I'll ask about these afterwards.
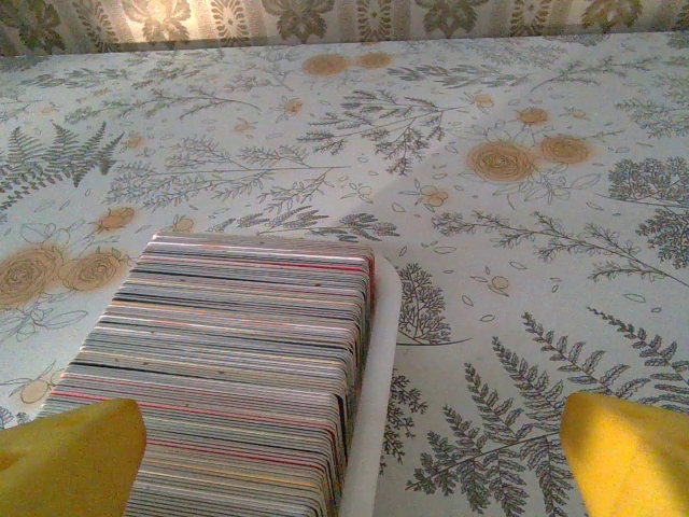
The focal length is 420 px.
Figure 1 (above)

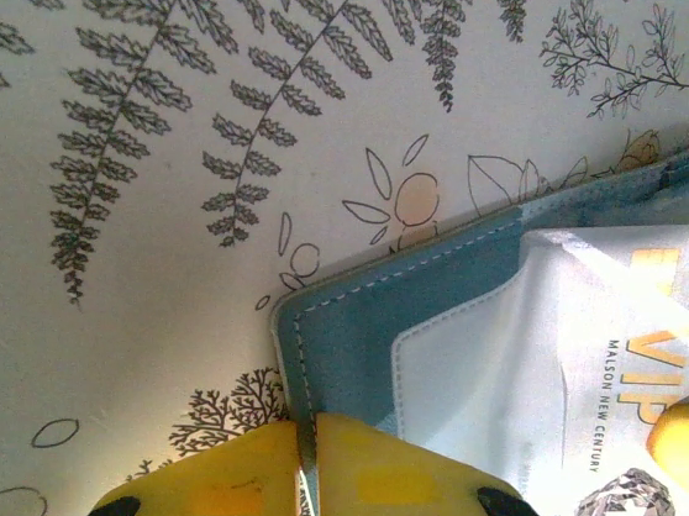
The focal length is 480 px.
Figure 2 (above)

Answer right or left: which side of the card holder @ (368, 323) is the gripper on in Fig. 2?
left

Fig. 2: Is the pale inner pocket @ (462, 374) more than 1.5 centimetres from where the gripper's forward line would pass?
yes

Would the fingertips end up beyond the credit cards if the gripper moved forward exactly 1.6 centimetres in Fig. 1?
no

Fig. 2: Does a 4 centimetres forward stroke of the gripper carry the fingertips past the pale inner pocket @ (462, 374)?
yes

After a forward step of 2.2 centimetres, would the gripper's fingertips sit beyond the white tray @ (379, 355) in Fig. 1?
no

